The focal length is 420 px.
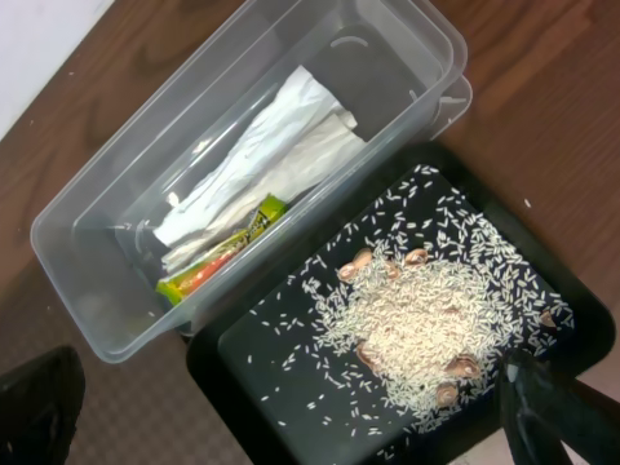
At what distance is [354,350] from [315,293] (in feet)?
0.18

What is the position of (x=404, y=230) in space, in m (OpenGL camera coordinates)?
(0.075, 0.002, -0.341)

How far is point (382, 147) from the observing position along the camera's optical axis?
11.18 inches

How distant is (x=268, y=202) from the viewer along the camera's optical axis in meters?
0.34

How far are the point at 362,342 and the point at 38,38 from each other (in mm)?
426

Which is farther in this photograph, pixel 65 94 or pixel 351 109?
pixel 65 94

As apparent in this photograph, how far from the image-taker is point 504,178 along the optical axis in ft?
1.07

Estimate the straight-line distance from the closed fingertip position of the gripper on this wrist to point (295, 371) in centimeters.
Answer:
27.8

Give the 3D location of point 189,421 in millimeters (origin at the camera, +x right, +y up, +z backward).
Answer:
(-113, -176, -383)

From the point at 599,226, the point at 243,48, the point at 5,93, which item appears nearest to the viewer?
the point at 599,226

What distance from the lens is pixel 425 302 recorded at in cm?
33.4

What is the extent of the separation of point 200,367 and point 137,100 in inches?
10.60

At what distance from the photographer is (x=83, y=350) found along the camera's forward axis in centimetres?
41.5

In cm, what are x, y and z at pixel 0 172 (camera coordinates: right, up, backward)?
(-35.3, 6.8, -45.3)

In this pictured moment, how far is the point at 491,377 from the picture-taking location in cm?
32.2

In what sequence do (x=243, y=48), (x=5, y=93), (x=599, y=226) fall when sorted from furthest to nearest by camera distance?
(x=5, y=93) > (x=243, y=48) > (x=599, y=226)

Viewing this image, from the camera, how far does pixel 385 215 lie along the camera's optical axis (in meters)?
0.34

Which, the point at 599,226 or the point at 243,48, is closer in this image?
the point at 599,226

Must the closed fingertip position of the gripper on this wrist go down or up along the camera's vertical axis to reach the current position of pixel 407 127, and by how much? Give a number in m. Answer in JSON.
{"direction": "up", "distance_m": 0.107}

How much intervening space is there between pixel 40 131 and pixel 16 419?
46.7cm

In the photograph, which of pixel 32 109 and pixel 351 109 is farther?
pixel 32 109

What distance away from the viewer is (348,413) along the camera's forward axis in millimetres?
348

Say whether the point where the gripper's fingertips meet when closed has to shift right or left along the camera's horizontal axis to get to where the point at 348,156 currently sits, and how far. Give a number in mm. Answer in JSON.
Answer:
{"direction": "right", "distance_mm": 35}

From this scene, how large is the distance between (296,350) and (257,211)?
124 millimetres

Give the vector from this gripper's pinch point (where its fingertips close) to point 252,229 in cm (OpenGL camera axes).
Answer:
(-4.2, 3.7, -25.2)

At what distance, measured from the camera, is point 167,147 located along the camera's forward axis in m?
0.37

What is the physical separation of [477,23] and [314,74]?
0.13 m
